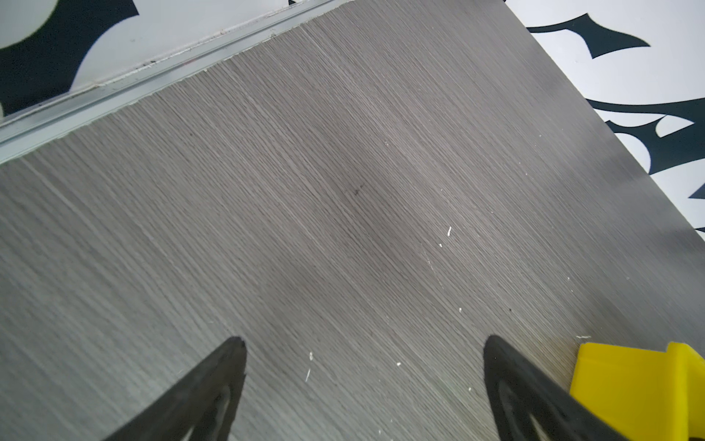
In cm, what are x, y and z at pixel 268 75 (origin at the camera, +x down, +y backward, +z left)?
(-12.0, -22.5, 7.9)

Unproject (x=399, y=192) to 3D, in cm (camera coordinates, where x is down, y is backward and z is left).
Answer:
(-2.1, -23.3, -4.2)

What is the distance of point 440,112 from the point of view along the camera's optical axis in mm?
286

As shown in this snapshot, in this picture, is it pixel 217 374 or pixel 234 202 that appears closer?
pixel 217 374

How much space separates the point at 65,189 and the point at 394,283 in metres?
0.229

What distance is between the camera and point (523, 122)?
0.336 m

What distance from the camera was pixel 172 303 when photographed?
153 millimetres

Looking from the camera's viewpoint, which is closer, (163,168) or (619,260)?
(163,168)

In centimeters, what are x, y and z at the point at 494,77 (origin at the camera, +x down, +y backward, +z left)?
(-18.2, -34.4, -19.4)

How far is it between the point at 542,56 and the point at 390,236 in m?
0.436

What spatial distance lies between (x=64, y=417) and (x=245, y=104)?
20.9 cm

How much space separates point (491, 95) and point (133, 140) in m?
0.384

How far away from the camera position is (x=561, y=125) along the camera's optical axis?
37.0cm

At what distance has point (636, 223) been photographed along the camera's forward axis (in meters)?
0.363

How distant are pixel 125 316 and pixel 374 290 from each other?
15.9cm

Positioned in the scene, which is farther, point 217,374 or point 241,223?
point 241,223

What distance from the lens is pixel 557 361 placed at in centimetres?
24.0

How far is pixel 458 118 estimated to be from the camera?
0.962 feet

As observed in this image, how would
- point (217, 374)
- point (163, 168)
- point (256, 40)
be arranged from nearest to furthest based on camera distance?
1. point (217, 374)
2. point (163, 168)
3. point (256, 40)

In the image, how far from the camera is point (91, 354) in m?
0.135

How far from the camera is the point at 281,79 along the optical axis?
8.98 inches

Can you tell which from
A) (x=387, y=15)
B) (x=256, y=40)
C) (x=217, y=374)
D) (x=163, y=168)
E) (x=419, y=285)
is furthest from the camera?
(x=387, y=15)

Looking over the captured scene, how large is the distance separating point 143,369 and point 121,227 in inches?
3.21
